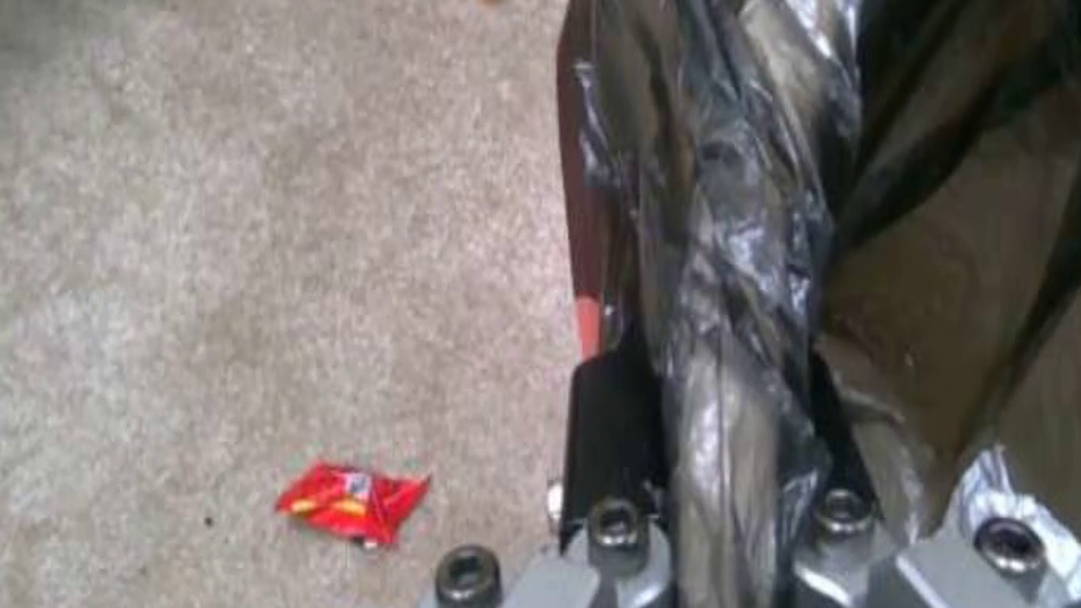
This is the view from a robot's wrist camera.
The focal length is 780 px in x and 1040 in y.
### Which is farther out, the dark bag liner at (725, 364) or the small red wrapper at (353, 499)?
It's the small red wrapper.

